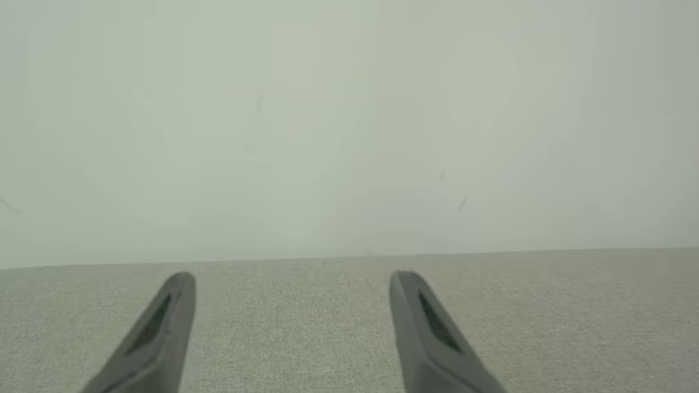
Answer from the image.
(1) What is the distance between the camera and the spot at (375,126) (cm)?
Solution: Around 59.9 cm.
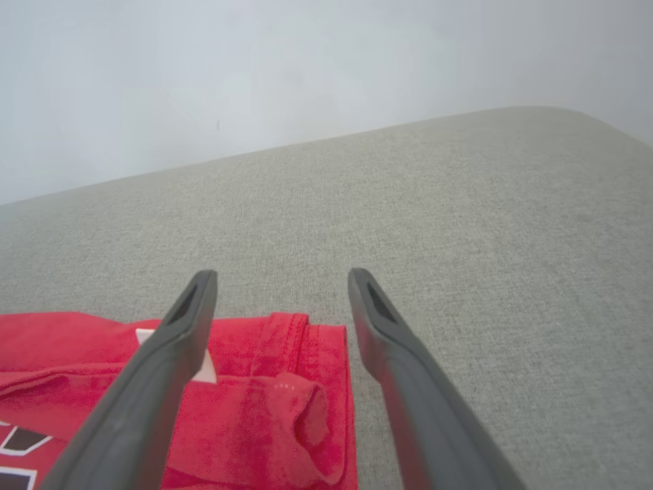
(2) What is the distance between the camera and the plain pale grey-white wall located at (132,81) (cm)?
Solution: Around 46.9 cm.
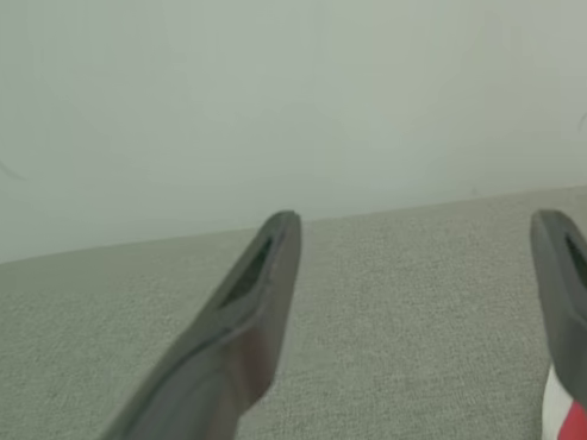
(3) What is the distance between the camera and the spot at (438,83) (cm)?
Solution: Around 54.4 cm.
